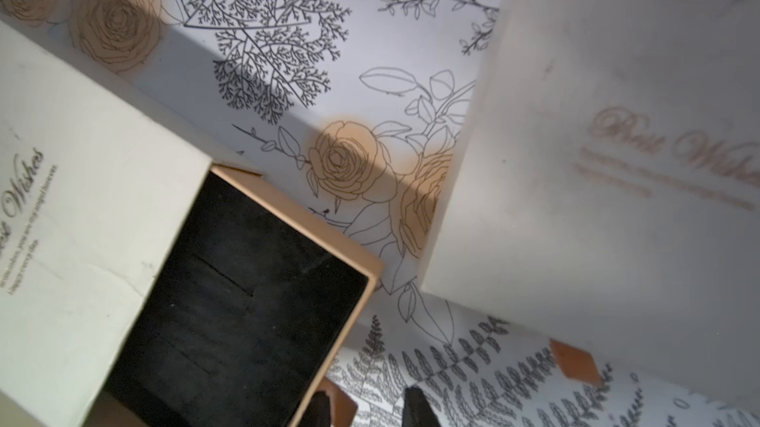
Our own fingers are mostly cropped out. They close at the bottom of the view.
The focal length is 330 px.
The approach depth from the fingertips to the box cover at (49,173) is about 3.1 centimeters.
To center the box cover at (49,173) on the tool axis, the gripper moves 9.5 centimeters to the left and 5.5 centimeters up.
